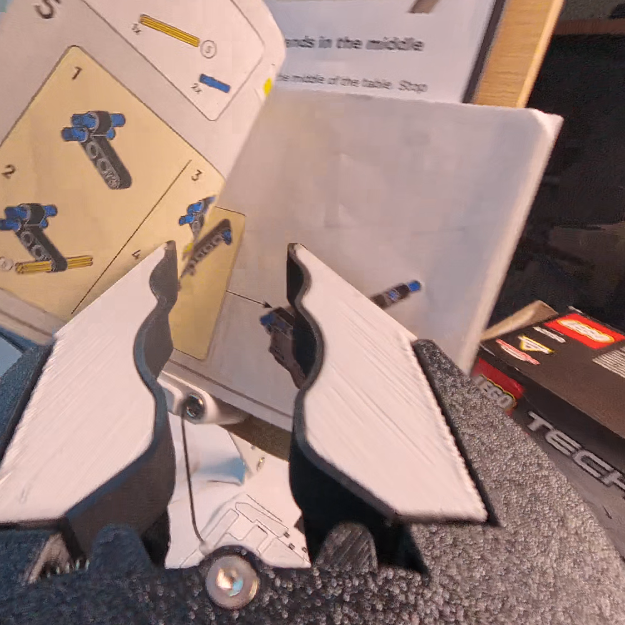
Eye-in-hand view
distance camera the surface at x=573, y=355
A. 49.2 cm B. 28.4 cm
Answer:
B
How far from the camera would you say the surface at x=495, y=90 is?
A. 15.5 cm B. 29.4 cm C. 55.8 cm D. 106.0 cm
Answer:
A
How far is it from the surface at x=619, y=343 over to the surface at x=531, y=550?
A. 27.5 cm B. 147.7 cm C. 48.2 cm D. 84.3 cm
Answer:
A
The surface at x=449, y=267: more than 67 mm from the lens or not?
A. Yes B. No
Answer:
A
